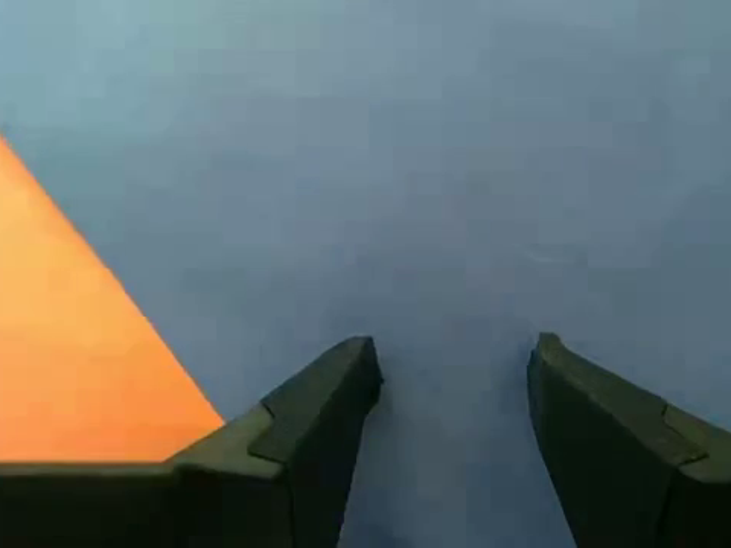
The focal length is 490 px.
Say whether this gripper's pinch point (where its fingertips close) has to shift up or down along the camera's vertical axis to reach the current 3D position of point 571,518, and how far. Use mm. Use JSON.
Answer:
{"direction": "down", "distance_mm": 22}

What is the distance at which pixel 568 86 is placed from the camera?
114mm

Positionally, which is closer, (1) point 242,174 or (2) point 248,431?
(2) point 248,431

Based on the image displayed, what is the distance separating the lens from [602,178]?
0.110 m

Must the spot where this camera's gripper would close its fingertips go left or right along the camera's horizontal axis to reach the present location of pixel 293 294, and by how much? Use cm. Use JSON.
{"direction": "left", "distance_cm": 3.3}

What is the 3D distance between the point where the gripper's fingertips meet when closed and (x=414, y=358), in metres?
0.006

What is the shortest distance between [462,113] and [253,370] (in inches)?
2.99

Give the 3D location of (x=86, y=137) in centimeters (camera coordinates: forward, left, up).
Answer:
(12.0, 6.5, 3.2)

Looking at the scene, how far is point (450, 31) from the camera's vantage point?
11.8 cm

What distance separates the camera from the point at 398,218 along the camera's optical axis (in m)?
0.113

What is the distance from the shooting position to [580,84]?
0.114m

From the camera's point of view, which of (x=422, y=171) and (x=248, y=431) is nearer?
(x=248, y=431)

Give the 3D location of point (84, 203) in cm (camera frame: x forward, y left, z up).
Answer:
(11.9, 6.5, 1.6)

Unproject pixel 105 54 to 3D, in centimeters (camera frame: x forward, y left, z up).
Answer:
(12.2, 6.2, 5.3)

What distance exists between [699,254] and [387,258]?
0.071 meters

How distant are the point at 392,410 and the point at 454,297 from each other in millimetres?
29

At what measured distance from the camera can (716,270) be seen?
106 millimetres

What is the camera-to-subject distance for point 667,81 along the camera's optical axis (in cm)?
11.3

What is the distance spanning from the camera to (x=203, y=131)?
118 mm

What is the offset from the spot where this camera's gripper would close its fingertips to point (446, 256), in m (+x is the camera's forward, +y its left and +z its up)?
(0.002, -0.001, 0.024)

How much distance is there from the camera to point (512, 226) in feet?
0.362

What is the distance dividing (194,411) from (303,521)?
2.15 inches

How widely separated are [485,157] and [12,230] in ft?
0.367

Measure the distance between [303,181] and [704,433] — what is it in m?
0.090
